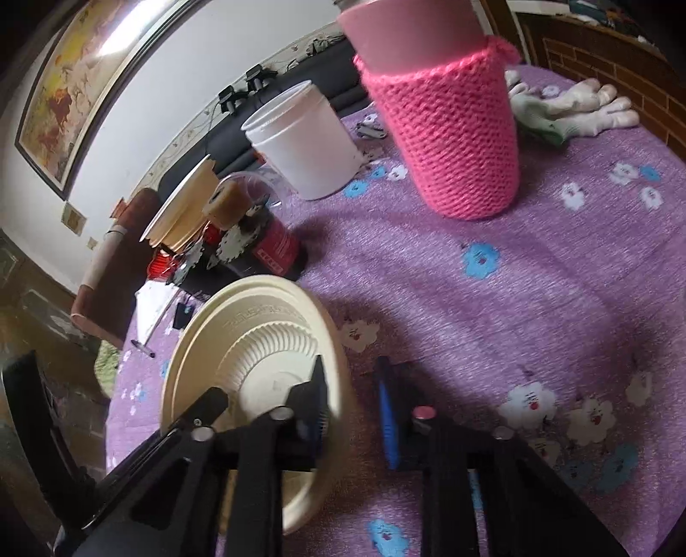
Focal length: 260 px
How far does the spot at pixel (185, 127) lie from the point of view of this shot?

42.3 in.

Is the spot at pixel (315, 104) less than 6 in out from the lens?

No.

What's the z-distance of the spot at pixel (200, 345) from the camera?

6.2 in.

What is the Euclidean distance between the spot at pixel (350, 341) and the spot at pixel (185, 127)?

65.3 in.

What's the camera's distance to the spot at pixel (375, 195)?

8.4 in.

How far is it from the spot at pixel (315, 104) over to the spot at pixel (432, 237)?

6.1 in.

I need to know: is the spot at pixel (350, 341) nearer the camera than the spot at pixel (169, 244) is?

Yes.

